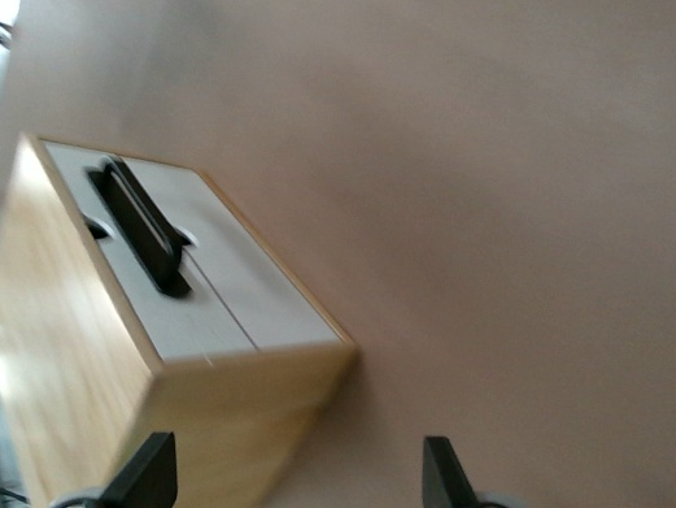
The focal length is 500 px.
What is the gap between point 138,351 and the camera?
0.318 m

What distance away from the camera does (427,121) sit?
1.354 feet

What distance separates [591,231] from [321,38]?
32.1 centimetres

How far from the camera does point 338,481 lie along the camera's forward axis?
1.528ft

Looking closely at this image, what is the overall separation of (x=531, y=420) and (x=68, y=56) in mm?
1026

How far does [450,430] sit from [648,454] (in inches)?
5.33

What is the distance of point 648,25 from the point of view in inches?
12.14

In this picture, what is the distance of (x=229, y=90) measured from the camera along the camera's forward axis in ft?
1.985

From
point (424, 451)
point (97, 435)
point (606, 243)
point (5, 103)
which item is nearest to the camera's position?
point (424, 451)

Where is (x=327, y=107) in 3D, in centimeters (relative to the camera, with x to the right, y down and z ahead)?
(-1.0, -14.2, 49.1)

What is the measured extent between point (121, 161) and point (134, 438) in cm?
25.6

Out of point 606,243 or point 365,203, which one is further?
point 365,203

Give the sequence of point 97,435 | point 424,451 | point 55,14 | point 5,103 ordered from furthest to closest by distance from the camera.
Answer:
point 5,103 → point 55,14 → point 97,435 → point 424,451

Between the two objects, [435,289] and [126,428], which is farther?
[435,289]

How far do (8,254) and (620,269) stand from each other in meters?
0.548

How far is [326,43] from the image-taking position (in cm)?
49.5

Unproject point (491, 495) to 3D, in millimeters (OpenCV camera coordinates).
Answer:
(113, 178, 364)

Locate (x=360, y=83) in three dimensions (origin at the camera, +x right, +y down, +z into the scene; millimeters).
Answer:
(20, -155, 463)

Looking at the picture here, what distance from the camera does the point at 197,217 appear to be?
521 mm

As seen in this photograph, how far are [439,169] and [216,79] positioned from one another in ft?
1.159

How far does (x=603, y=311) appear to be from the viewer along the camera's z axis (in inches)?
12.52

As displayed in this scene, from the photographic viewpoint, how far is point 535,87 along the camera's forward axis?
0.354m

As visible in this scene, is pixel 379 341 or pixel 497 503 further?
pixel 379 341
